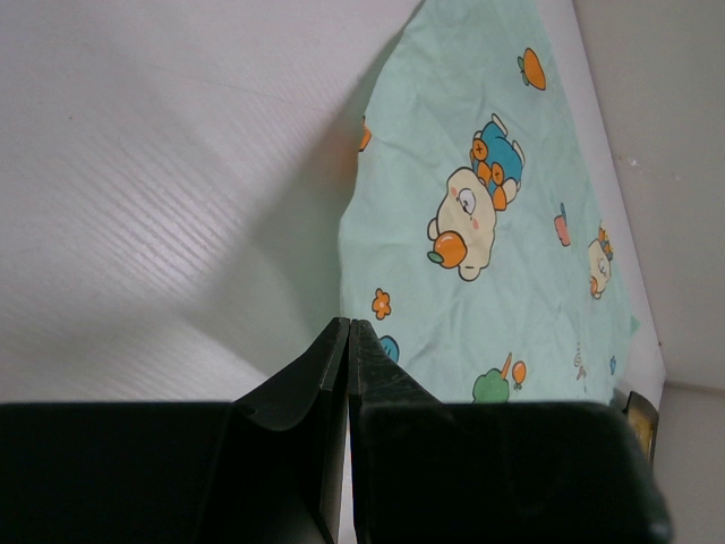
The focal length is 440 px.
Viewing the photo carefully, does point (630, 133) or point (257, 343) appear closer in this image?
point (257, 343)

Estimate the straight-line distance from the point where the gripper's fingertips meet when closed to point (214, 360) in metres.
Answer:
0.07

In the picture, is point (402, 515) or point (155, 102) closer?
point (402, 515)

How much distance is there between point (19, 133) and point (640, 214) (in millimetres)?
651

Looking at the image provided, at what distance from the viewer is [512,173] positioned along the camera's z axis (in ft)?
1.14

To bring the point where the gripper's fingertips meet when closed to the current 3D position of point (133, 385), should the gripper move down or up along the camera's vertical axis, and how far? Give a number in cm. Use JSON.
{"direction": "down", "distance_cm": 2.2}

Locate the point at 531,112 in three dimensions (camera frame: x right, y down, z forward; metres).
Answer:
(0.140, -0.139, 0.370)

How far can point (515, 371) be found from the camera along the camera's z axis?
372 mm

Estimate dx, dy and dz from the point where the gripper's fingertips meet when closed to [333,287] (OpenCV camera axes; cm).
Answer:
(-1.0, -1.2, 7.3)

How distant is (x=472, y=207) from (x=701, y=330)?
2.068ft

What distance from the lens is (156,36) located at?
0.16 m

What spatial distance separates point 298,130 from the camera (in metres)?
0.20

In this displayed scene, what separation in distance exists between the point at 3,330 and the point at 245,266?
0.272 feet

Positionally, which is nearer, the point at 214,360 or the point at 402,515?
the point at 402,515

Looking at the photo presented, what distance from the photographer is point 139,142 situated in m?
0.15

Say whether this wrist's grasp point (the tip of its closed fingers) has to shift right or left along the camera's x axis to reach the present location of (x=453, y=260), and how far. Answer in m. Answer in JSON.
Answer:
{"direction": "right", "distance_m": 0.064}

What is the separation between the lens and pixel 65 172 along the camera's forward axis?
0.14 meters

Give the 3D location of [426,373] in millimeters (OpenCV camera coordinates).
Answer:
(39, 60, 282)

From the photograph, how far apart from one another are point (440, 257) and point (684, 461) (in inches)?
32.26

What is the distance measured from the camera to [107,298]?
0.15 metres

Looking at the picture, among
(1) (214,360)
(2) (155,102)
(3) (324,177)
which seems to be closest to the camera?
(2) (155,102)

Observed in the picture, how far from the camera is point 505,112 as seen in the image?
0.34m

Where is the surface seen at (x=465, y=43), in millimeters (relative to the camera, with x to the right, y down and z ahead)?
(67, -157, 295)

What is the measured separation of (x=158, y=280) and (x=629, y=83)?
0.50 m

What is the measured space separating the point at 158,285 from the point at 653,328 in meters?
0.82

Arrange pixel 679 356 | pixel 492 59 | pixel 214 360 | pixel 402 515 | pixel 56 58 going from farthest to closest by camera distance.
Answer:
1. pixel 679 356
2. pixel 492 59
3. pixel 214 360
4. pixel 56 58
5. pixel 402 515

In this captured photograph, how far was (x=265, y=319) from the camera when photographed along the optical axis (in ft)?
0.64
